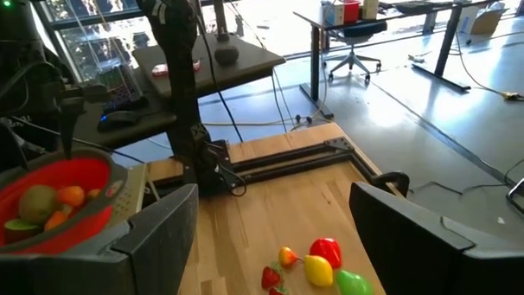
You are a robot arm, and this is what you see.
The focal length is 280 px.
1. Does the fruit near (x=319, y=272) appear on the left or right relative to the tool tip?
Right.
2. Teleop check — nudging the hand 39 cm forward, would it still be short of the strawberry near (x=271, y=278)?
No.
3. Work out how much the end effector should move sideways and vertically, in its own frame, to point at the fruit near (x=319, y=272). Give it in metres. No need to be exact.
0.10 m right, 0.30 m down.
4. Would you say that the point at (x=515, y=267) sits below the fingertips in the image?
Yes.
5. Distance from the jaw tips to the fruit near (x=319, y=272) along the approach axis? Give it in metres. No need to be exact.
About 0.26 m.
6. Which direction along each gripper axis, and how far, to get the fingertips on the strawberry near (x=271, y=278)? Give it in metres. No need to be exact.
0.02 m right, 0.32 m down, 0.26 m forward.
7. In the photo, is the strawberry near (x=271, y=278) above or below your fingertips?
Below.
